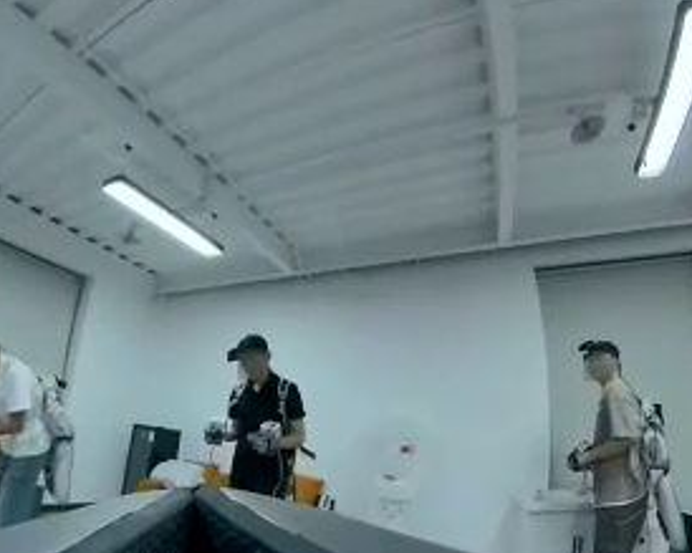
the spot at (377, 97) vs the spot at (18, 339), which is further away
Answer: The spot at (18, 339).
